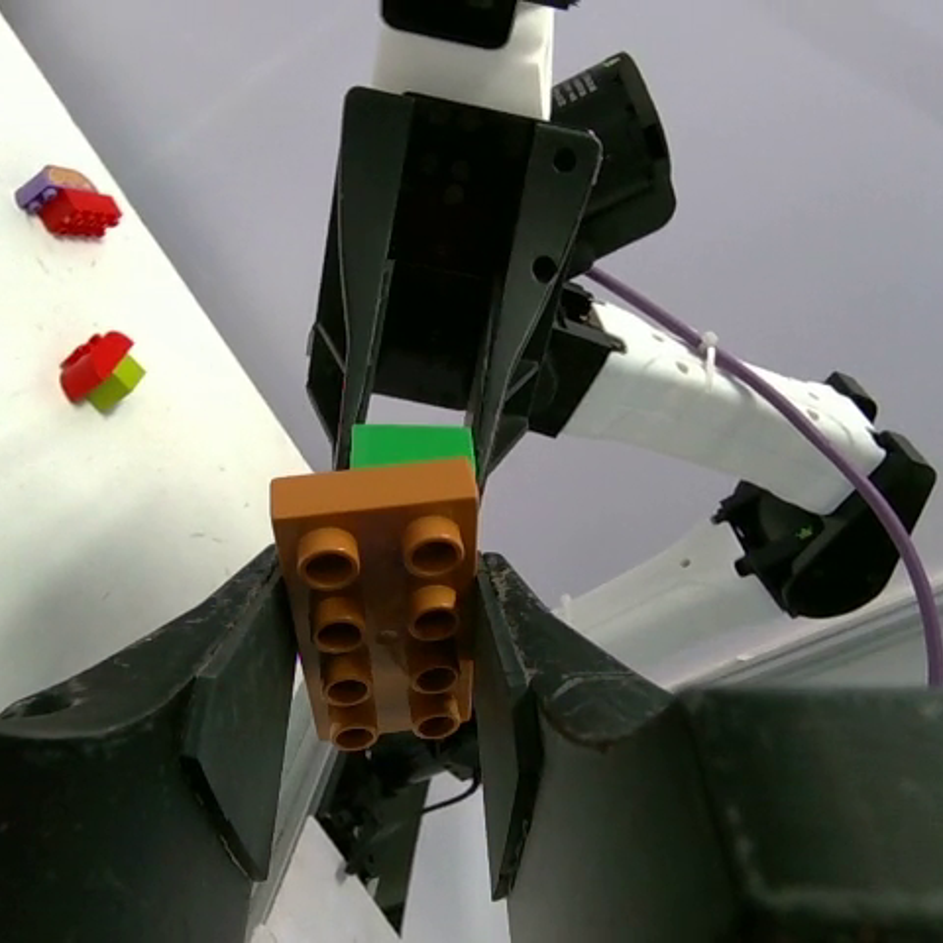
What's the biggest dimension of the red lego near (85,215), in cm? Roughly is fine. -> Roughly 6 cm
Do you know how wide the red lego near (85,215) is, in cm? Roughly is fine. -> Roughly 4 cm
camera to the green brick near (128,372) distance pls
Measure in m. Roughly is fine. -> Roughly 0.54 m
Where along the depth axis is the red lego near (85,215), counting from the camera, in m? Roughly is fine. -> Roughly 0.60 m
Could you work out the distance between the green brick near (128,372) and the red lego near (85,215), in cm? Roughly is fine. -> Roughly 15 cm
